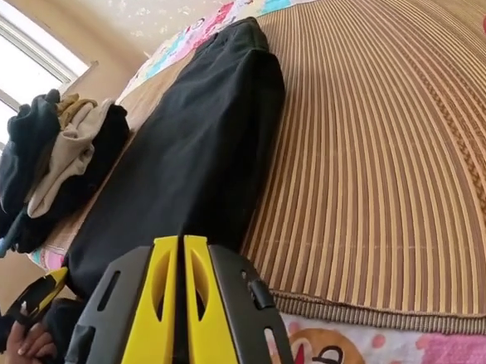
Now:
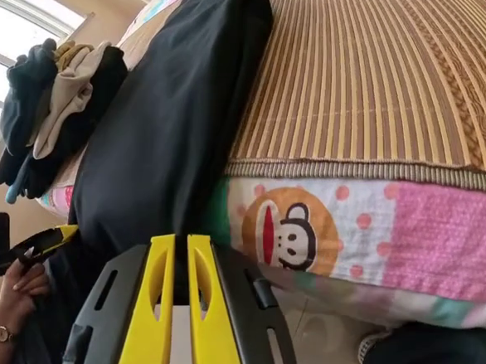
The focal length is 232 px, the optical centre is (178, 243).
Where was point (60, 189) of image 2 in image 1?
[54, 253]
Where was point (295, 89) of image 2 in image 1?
[332, 207]
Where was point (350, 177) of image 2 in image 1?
[387, 327]
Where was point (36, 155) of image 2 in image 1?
[31, 213]
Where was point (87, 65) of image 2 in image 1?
[90, 123]
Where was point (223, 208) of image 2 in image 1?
hidden
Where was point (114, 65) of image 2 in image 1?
[116, 125]
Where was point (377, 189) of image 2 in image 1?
[411, 340]
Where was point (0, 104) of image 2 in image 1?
out of view
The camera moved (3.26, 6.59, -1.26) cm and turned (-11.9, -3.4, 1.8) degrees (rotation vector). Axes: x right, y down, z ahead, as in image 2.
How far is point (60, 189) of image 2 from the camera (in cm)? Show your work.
Match in image 1: (54, 253)
Lens distortion: too large to triangulate
Estimated depth ~ 56.1 cm
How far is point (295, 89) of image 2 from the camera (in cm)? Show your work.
Match in image 1: (332, 207)
Lens distortion: too large to triangulate
Estimated depth ~ 15.9 cm
